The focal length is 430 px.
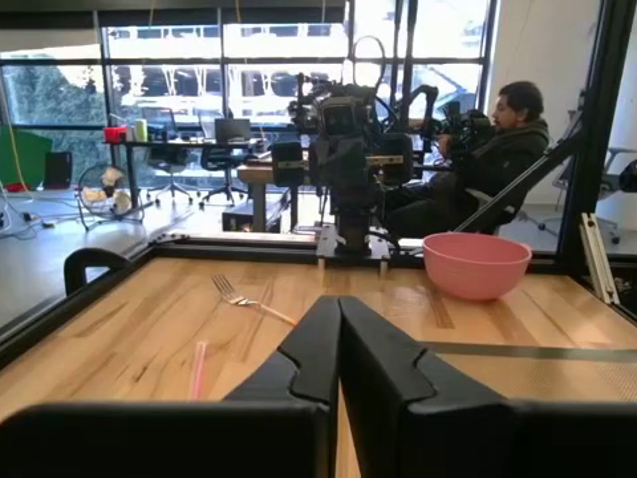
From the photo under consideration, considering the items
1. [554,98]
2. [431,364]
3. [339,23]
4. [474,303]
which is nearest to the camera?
[431,364]

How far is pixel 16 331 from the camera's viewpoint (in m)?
0.48

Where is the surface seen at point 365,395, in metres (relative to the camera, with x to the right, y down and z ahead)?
(0.009, 0.028, 0.078)

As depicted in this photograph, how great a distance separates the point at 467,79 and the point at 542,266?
3562mm

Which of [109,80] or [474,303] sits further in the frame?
[109,80]

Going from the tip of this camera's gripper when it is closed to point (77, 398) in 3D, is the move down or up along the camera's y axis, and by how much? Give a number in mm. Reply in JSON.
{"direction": "down", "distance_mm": 132}

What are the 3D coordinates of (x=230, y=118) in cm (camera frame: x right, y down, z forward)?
(-83.4, -113.1, 403.0)

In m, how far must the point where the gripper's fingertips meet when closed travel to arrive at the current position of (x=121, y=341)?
0.47

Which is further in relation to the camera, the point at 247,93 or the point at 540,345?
the point at 247,93

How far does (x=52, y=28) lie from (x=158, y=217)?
2287mm

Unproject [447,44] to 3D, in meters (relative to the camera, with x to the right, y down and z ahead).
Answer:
(1.131, -1.703, 3.812)

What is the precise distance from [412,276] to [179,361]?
417mm

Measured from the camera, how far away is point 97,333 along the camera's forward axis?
51.1cm

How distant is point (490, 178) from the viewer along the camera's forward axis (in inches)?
72.96

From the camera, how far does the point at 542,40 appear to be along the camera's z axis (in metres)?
3.66

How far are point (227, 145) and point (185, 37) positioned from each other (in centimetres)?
128.4

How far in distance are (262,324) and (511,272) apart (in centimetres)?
34.6

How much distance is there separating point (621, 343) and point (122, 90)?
4.87 meters

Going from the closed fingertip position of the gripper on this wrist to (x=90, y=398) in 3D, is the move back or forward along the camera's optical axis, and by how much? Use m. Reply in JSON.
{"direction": "forward", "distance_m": 0.285}

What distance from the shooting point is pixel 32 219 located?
4.06 m

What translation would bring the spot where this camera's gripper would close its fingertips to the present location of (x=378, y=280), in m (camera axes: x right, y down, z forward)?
(0.093, 0.048, 0.598)

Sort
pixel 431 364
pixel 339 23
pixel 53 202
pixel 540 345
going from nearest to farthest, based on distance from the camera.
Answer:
pixel 431 364
pixel 540 345
pixel 339 23
pixel 53 202

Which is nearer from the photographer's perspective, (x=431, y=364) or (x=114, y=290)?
(x=431, y=364)

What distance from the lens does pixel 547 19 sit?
3619 millimetres

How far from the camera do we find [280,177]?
60.4 cm

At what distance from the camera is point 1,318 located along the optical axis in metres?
2.34

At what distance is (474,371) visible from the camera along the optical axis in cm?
46.0
